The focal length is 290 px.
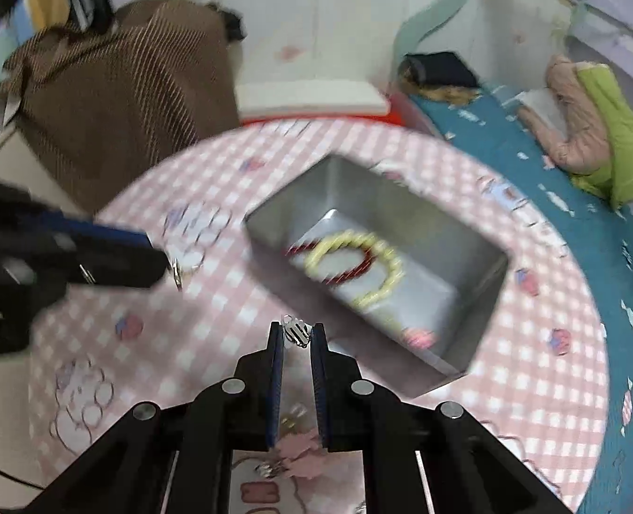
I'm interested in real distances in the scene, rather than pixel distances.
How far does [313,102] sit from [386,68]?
48.2cm

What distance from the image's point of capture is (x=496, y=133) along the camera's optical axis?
91.2 cm

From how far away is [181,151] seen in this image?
22.53 inches

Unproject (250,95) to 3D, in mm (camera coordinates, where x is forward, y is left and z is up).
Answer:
(1046, 261, 670)

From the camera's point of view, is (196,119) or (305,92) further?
(305,92)

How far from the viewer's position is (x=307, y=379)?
172 millimetres

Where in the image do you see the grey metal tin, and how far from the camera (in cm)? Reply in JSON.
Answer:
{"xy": [460, 259], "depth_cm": 18.5}

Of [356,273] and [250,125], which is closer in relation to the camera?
[356,273]

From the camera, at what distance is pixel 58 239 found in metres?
0.057

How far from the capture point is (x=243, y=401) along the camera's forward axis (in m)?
0.073

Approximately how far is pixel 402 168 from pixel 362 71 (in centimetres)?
116.4

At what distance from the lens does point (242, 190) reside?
0.266 meters

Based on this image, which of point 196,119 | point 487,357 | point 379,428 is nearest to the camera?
point 379,428

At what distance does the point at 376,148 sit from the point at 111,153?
24.45 inches

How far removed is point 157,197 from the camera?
0.260 meters

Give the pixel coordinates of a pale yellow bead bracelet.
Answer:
[379,246]

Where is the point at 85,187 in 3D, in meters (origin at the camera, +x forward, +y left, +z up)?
(0.626, 0.663, 0.206)

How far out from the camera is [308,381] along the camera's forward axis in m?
0.171

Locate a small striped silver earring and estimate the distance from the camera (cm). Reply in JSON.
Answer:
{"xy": [295, 331], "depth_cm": 13.2}

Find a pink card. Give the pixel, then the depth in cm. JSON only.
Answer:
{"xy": [277, 494], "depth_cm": 12.7}

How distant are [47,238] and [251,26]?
131.1cm
